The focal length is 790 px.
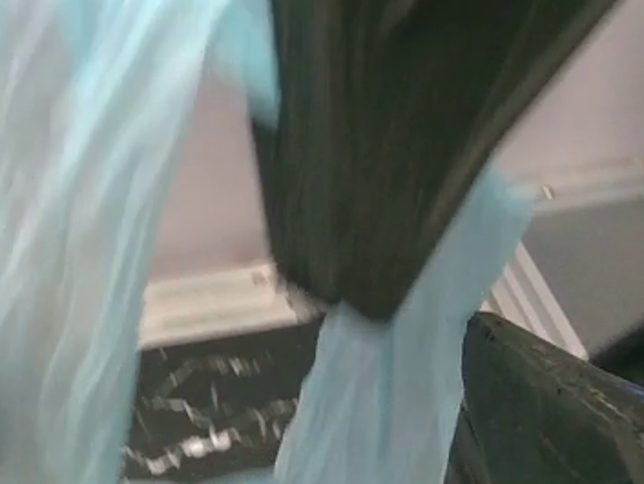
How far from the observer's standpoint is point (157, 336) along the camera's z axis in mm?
542

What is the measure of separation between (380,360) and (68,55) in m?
0.06

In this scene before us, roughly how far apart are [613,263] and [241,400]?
298mm

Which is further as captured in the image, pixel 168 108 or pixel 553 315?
pixel 553 315

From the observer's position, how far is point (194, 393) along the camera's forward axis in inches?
20.08

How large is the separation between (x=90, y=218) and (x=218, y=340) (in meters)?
0.45

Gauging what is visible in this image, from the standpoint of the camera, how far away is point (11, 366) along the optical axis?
0.12m

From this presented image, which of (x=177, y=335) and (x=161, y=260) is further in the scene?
(x=161, y=260)

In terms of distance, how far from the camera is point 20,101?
3.94 inches

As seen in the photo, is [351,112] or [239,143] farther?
[239,143]

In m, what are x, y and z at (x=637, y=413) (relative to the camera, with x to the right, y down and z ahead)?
(0.037, 0.021, 0.099)

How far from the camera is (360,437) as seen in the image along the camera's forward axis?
132mm

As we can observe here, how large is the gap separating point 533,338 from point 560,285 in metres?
0.48

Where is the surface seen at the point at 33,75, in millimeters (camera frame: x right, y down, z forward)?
(-37, -21, 98)

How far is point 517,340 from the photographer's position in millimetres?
132

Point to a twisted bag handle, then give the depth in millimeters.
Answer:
(66, 231), 105 millimeters

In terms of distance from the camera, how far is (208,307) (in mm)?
573

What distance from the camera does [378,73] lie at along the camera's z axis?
0.318 feet
